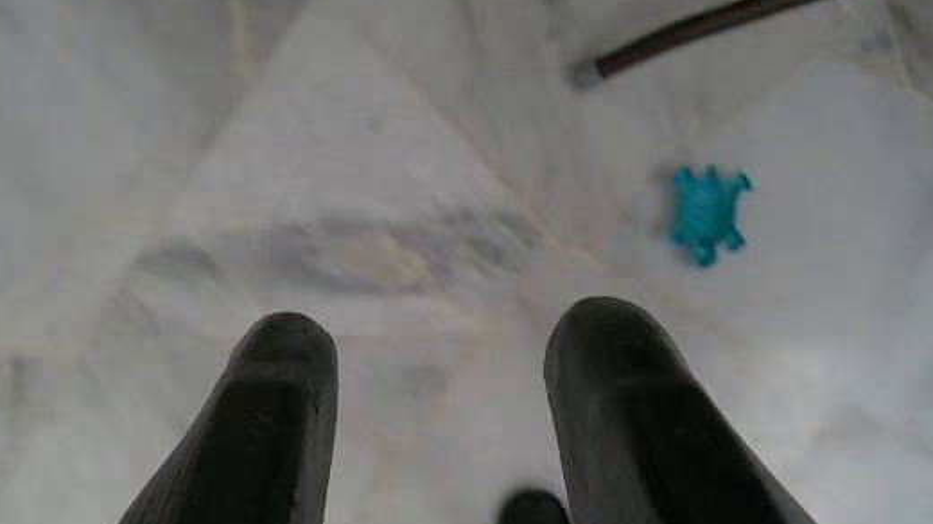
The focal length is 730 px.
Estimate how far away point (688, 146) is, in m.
0.670
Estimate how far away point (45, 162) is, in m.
0.745
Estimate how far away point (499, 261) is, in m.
0.670
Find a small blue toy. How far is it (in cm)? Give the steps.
Location: (707, 200)
Opposite edges: (708, 267), (715, 168)
Span in the image = √((715 - 708)² + (267 - 168)²) = 99 px
Physical span ≈ 8.8 cm
Depth = focal length · physical span / span in the image = 730 · 8.8 / 99 = 64.9 cm
